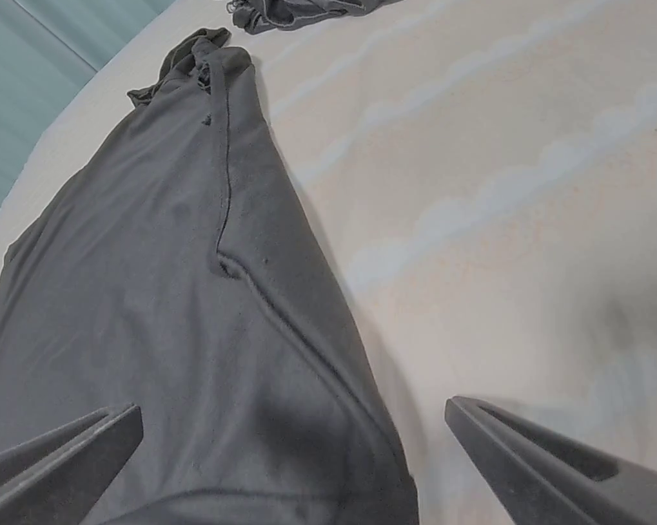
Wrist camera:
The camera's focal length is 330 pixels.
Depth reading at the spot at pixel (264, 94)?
23.6 centimeters
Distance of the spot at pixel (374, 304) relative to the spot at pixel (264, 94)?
19.5 centimeters
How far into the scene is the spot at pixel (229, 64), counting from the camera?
23.8 centimeters
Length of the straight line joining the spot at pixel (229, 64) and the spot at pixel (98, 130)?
39.2 centimeters
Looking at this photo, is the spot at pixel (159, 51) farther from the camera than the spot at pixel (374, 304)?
Yep
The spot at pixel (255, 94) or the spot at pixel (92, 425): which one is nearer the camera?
The spot at pixel (92, 425)
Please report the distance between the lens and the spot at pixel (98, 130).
46.5 centimeters
